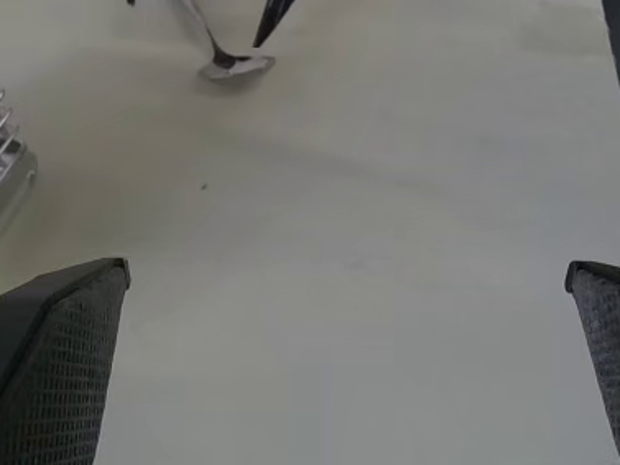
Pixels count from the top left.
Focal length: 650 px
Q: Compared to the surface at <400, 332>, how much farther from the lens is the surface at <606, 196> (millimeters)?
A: approximately 58 millimeters
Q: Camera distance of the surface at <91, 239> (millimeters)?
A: approximately 290 millimeters
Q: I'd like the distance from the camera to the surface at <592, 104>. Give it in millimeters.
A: approximately 371 millimeters
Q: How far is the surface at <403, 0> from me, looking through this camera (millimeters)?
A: approximately 417 millimeters
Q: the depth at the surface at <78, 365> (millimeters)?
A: approximately 79 millimeters
